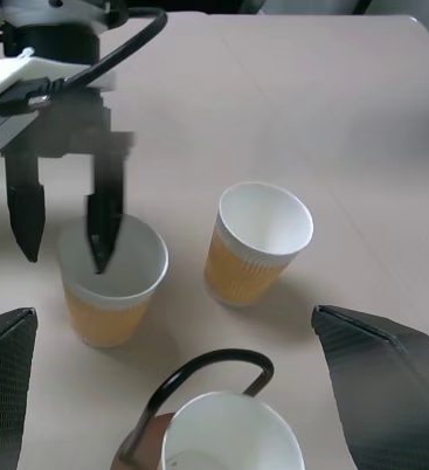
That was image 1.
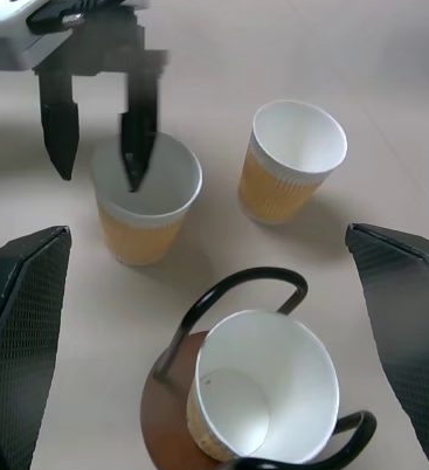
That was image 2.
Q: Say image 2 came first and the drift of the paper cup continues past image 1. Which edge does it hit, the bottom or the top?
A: The bottom
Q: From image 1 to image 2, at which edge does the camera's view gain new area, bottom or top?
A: Bottom
